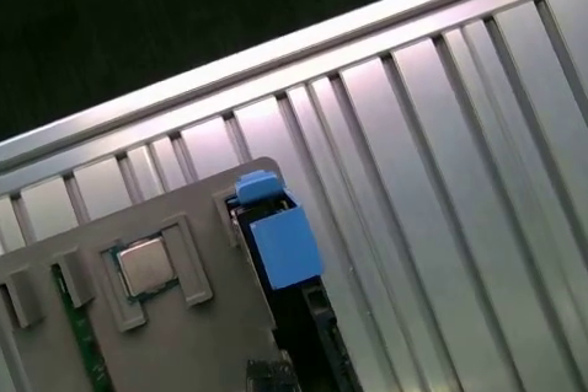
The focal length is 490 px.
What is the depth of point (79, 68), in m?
1.172
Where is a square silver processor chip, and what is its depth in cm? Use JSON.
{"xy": [148, 268], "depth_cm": 31.5}
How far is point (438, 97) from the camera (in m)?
0.339
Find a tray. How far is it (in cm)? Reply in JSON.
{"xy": [202, 366], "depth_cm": 32.0}
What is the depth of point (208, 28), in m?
1.181
